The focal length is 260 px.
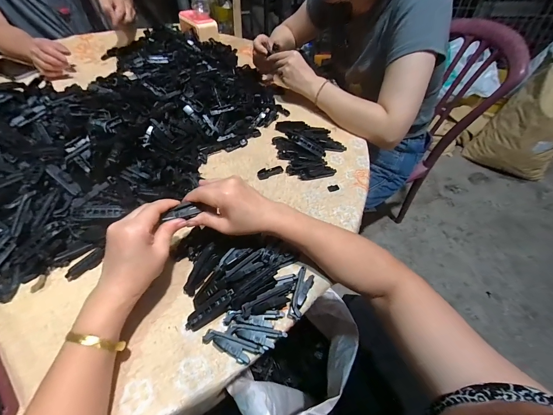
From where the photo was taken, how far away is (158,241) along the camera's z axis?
0.980 ft

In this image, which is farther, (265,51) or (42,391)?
(265,51)

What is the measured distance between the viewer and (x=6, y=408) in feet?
0.89

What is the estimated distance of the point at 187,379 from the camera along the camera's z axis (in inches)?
11.87

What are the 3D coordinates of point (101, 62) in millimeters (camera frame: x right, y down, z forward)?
(-501, -416, 735)

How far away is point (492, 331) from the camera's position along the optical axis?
112.5cm

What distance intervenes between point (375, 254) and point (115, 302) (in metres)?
0.31

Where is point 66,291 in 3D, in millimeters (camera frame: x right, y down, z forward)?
(-292, 117, 358)

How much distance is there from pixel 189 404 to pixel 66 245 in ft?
0.94

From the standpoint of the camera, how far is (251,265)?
1.166ft

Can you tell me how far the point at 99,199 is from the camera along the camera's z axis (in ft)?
1.34

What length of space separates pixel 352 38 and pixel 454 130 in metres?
0.34

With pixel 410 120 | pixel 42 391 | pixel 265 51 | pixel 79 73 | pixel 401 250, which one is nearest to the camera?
pixel 42 391

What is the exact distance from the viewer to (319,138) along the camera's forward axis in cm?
52.9

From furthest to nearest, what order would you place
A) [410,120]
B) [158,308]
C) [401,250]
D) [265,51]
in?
[401,250] > [265,51] > [410,120] > [158,308]

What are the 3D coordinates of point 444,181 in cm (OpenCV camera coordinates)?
(90.2, -13.9, 137.4)

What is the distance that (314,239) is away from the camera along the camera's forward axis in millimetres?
340

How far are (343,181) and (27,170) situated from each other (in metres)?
0.51

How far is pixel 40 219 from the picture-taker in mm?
371

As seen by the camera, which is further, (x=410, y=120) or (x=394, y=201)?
(x=394, y=201)

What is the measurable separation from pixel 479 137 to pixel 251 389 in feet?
4.54

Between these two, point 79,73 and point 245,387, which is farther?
point 79,73

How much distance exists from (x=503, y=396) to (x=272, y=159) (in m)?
0.44
